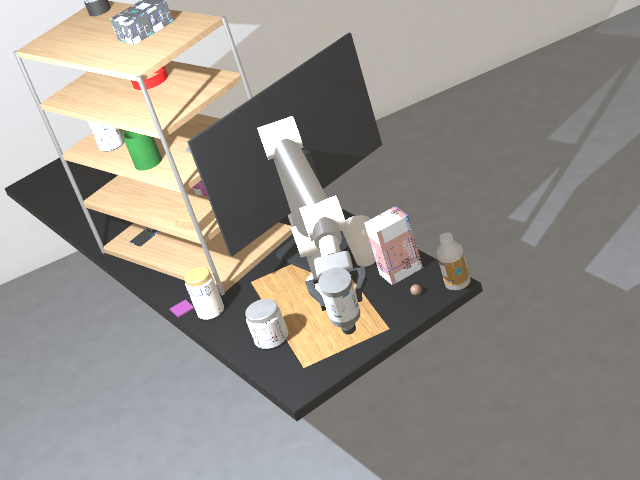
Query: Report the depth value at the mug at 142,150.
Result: 3.31 meters
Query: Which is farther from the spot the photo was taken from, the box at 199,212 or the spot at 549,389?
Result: the spot at 549,389
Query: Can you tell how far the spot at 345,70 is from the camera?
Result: 3.34 meters
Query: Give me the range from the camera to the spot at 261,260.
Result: 3.47 meters
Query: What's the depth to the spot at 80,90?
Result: 3.46 meters
